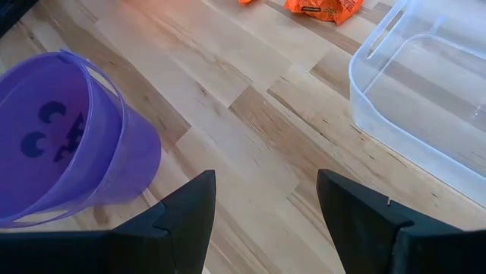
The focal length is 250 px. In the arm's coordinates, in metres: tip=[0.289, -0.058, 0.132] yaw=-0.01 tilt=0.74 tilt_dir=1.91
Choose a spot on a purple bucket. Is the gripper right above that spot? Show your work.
Purple bucket: pixel (103, 164)
Going straight down, the gripper lands at: (303, 202)
Gap right in the image ≈ -0.154 m
Gap up in the image ≈ 0.027 m
Image right, in the arm's axes = (cos(yaw), sin(yaw)) = (cos(-0.01), sin(-0.01)) = (1.000, -0.010)
Image up, in the arm's axes = (-sin(yaw), cos(yaw)) = (0.010, 1.000)
Move = gap right × image right + gap up × image up = -0.154 × (1.000, -0.010) + 0.027 × (0.010, 1.000) = (-0.154, 0.029) m
New position = tip + move = (0.289, -0.058) + (-0.154, 0.029) = (0.135, -0.029) m
Distance to move = √((-0.154)² + 0.029²) = 0.157 m
Lined up (within 0.02 m)? 0.157 ≥ 0.02, so no
